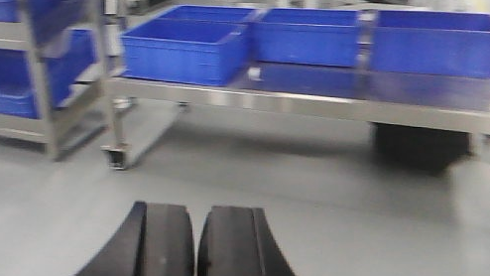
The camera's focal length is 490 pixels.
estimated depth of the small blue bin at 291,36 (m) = 1.777
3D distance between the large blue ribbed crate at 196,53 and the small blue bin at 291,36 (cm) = 35.9
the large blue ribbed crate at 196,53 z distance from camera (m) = 1.696
